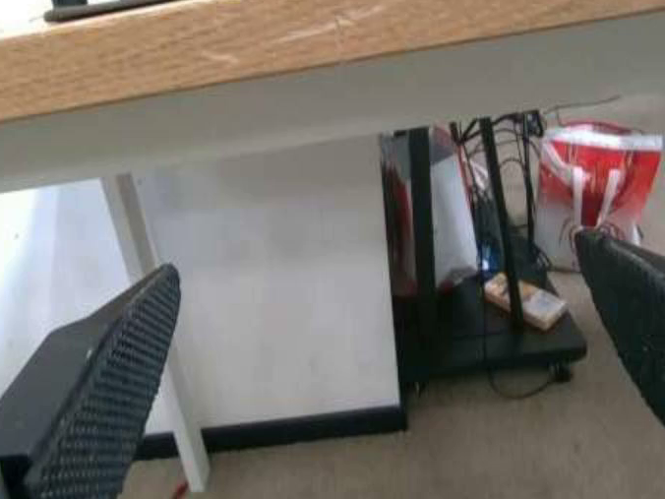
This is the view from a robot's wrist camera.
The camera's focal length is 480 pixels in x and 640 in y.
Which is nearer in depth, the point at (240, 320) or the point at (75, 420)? The point at (75, 420).
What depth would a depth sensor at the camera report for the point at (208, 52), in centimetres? ~16.4 cm.
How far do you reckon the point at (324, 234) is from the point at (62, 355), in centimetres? ~82.8 cm.
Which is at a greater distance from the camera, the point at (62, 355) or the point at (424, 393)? The point at (424, 393).
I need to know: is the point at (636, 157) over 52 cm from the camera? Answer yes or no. Yes.
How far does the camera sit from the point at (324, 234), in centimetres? ~91.1 cm.
